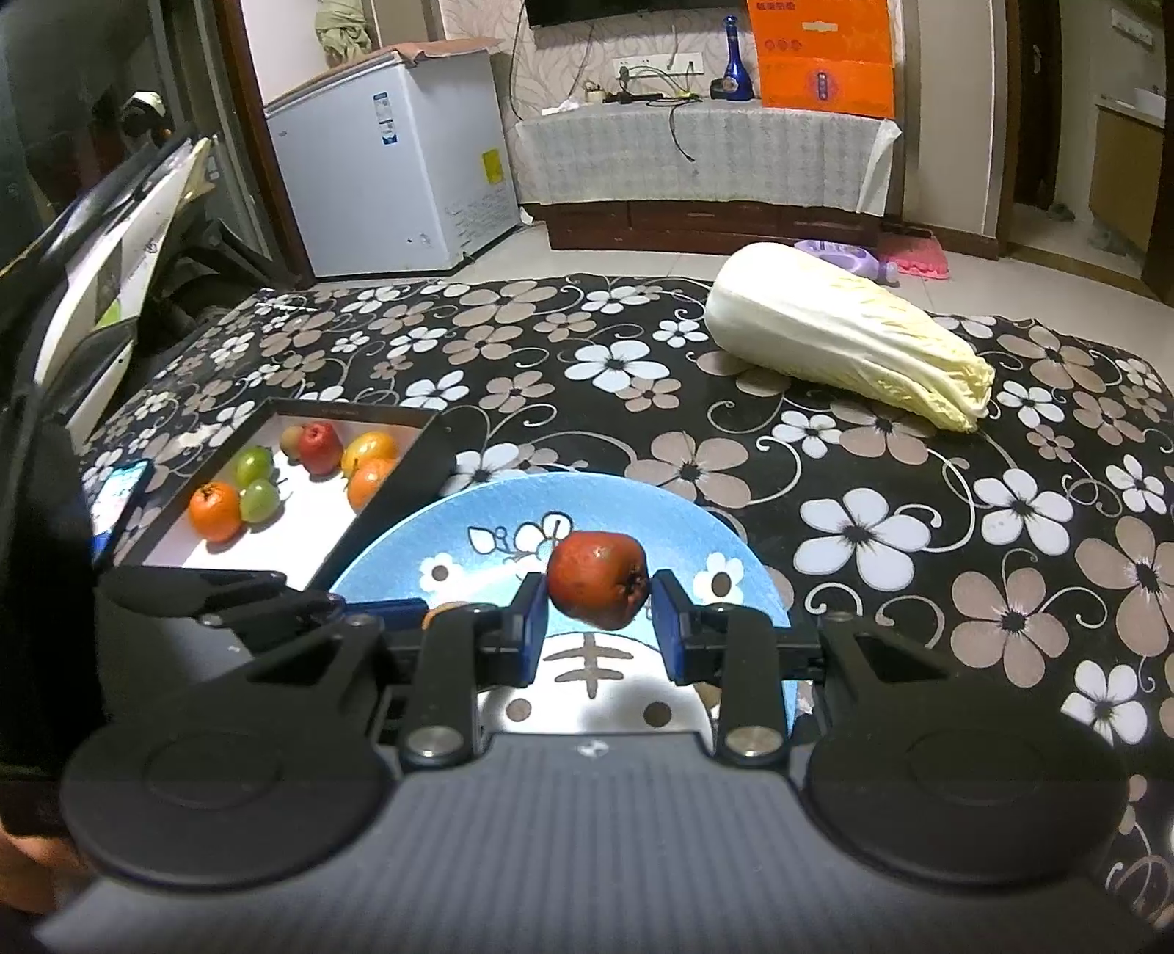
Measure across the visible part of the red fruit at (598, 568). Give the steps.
True size ≈ 2.5 cm
Endpoints: (593, 624), (603, 531)
Apparent size = √((603 - 593)² + (624 - 531)²) = 94 px
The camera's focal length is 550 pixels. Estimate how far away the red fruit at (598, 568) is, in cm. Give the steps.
Distance = focal length × true size / apparent size = 550 × 2.5 / 94 = 14.6 cm
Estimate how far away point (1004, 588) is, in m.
0.211
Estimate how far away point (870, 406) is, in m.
0.331
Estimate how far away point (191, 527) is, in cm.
30.6
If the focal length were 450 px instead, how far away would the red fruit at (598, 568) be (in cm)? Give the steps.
Distance = focal length × true size / apparent size = 450 × 2.5 / 94 = 12.0 cm
